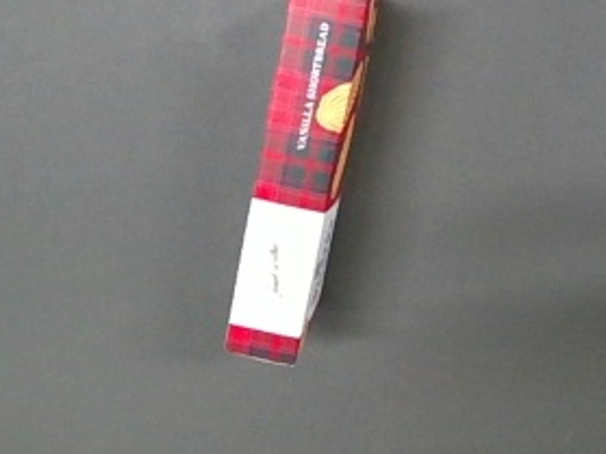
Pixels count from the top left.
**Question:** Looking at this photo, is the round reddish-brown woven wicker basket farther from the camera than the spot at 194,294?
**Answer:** I can't spot any round reddish-brown woven wicker basket.

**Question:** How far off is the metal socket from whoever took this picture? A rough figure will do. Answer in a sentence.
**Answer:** This photo doesn't show any metal socket.

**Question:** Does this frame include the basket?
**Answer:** no

**Question:** distance from the spot at 392,396 to the red cookie box located at 305,164? A rough figure will do. Answer in a sentence.
**Answer:** The actual distance between the spot at 392,396 and the red cookie box located at 305,164 is close to 20 centimeters.

